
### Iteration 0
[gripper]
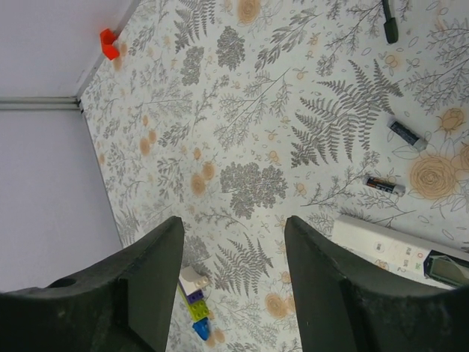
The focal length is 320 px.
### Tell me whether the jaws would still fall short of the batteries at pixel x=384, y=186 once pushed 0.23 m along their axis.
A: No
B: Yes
A: No


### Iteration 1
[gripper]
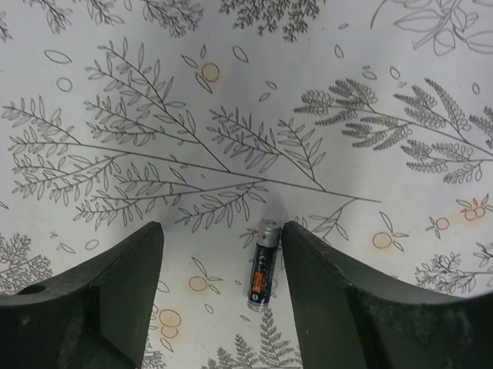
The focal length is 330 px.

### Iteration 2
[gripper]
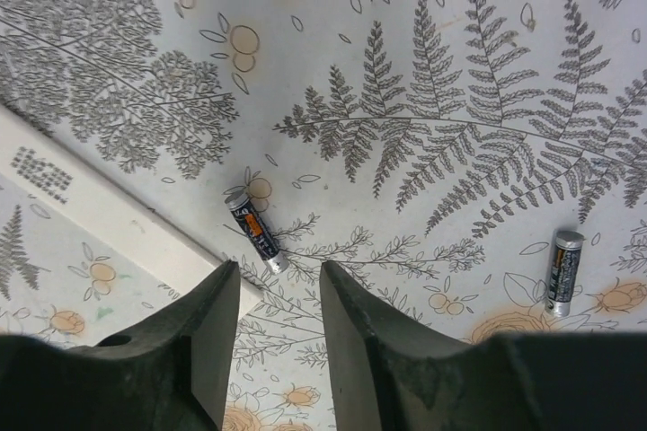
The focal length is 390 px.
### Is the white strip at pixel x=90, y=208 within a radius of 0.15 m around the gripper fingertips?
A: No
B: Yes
B: Yes


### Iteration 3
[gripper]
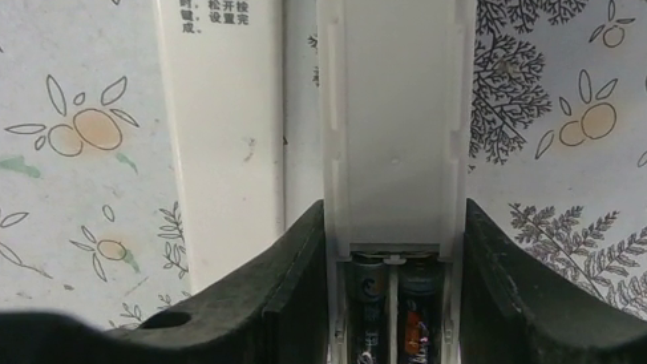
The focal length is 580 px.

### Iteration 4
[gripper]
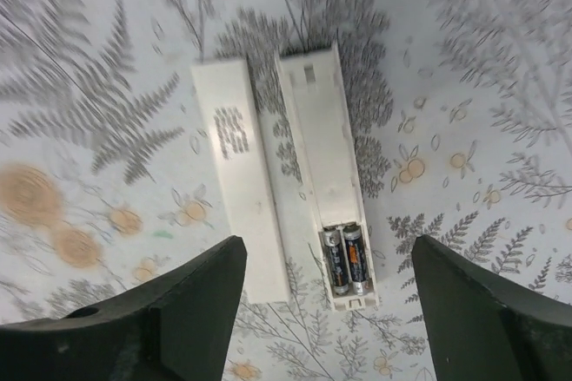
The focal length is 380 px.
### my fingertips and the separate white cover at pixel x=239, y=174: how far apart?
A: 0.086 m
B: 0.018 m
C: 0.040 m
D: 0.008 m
A: 0.086 m


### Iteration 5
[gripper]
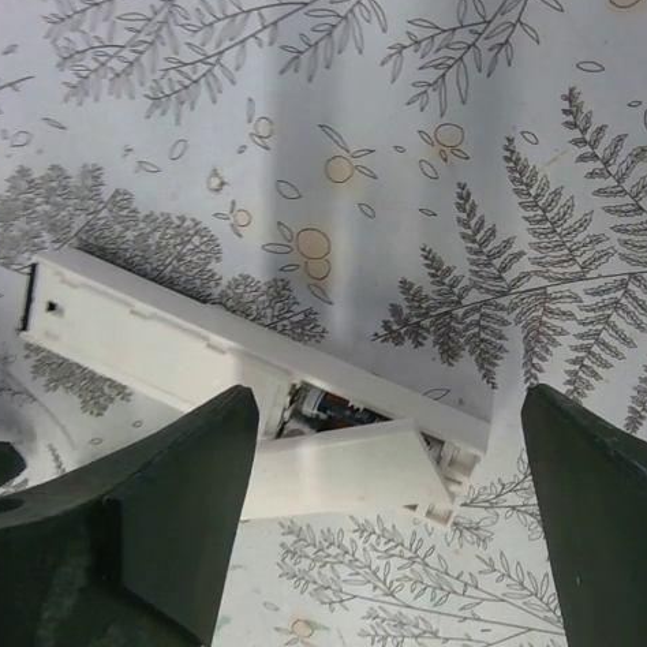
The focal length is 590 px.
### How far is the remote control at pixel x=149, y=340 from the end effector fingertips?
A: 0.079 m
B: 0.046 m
A: 0.079 m

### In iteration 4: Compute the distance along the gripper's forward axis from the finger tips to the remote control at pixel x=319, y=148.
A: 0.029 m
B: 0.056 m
B: 0.056 m

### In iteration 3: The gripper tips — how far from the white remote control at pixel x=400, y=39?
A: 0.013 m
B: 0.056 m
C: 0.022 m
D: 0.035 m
B: 0.056 m

